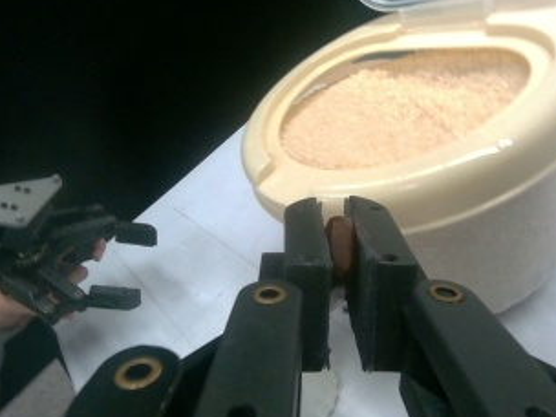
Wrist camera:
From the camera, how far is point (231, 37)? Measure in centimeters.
128.8 centimeters
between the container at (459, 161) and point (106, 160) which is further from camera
point (106, 160)
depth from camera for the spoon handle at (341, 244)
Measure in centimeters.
9.5 centimeters
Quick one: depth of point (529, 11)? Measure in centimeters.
20.4 centimeters
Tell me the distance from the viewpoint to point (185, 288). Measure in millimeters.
422 millimeters
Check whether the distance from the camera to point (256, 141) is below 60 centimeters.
yes
